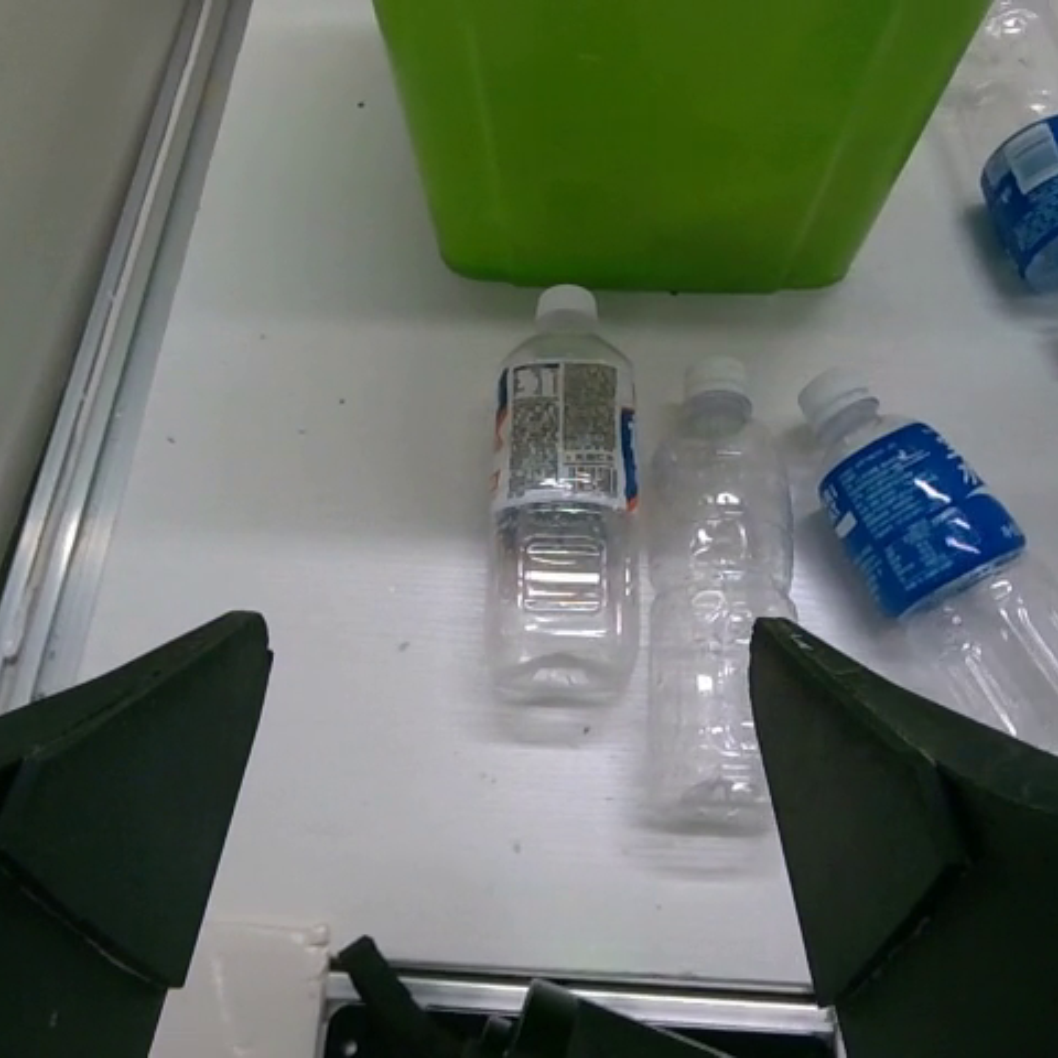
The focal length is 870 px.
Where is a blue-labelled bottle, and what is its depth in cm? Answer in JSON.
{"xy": [935, 545], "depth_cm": 35.7}
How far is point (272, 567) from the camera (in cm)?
42.7
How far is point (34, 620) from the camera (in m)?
0.438
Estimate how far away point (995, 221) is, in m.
0.472
